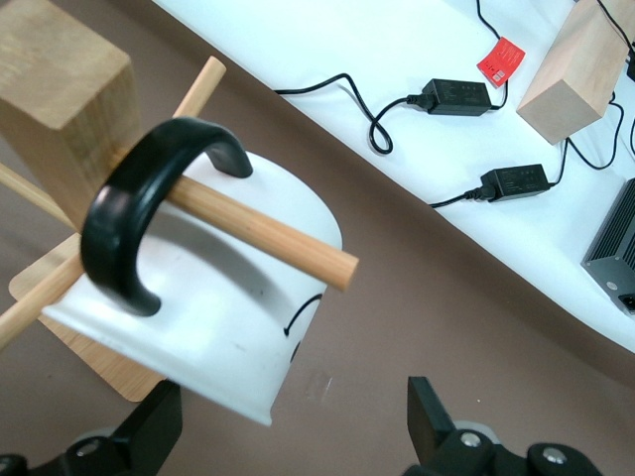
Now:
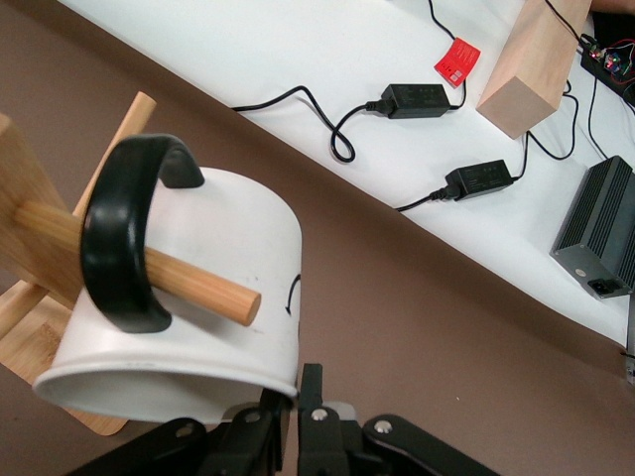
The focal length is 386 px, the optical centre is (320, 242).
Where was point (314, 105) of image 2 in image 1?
[355, 94]
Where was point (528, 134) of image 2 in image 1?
[567, 140]
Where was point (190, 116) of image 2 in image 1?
[233, 95]
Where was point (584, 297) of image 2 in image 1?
[614, 312]
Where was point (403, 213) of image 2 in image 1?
[436, 210]
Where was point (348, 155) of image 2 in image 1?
[386, 147]
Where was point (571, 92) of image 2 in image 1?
[615, 101]
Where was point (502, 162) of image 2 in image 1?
[540, 166]
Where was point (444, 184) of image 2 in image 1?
[480, 184]
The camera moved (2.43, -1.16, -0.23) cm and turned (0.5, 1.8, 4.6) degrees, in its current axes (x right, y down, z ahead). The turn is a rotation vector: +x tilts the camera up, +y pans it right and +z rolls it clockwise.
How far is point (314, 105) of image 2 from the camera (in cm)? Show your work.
Match in image 1: (355, 94)
Lens distortion: small
Corrected for the turn = (355, 94) rotated by (-0.5, -1.8, -4.6) degrees = (331, 96)
Disparity in x = 331 - 314 = 17 px
Pixels from centre = 331 - 320 = 11 px
Depth = (focal length · move right - pixels from centre · move ahead) / disparity = (386 · 2.43 - 11 · (-0.23)) / 17 = (937.98 - (-2.53)) / 17 = 940.51 / 17 = 55.3 cm
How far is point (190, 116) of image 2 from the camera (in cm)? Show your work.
Match in image 1: (233, 95)
Lens distortion: small
Corrected for the turn = (233, 95) rotated by (-0.5, -1.8, -4.6) degrees = (209, 106)
Disparity in x = 209 - 190 = 19 px
Pixels from centre = 209 - 320 = -111 px
Depth = (focal length · move right - pixels from centre · move ahead) / disparity = (386 · 2.43 - (-111) · (-0.23)) / 19 = (937.98 - 25.53) / 19 = 912.45 / 19 = 48.0 cm
